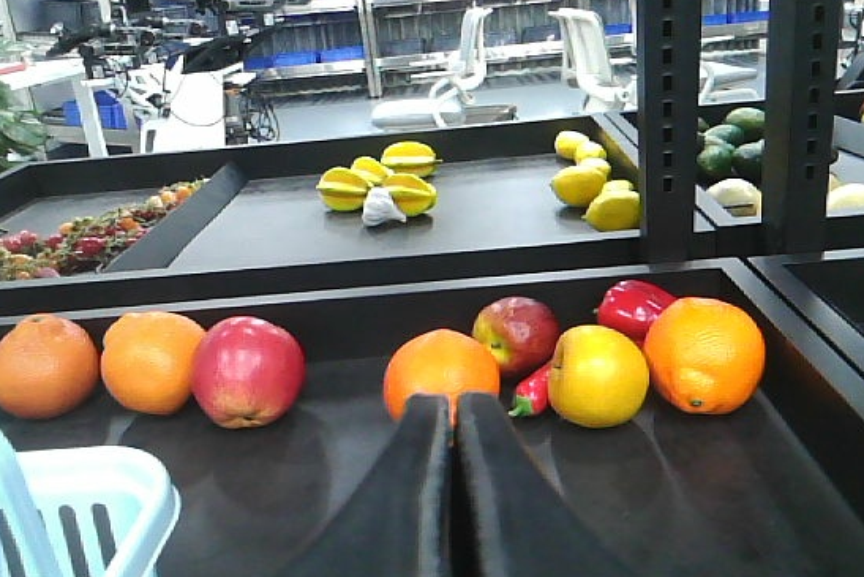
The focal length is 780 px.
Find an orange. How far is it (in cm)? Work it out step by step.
Location: (703, 346)
Edge pixels: (646, 355), (765, 355)
Apparent span = 765 - 646 = 119 px
Actual span ≈ 9.1 cm
Depth = focal length · actual span / apparent span = 780 · 9.1 / 119 = 59.6 cm
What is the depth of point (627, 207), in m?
1.05
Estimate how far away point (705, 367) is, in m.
0.61
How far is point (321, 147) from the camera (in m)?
1.54
